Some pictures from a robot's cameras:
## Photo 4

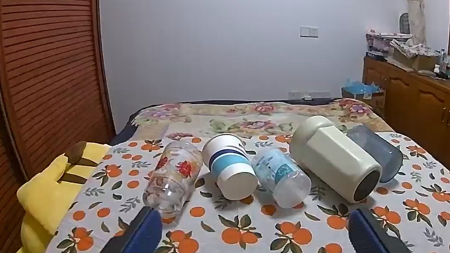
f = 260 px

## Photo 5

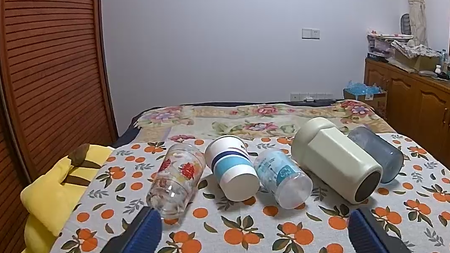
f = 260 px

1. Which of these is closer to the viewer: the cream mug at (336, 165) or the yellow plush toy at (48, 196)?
The cream mug is nearer the lens.
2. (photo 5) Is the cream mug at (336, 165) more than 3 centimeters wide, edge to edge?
Yes.
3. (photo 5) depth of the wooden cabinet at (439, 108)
138.9 centimeters from the camera.
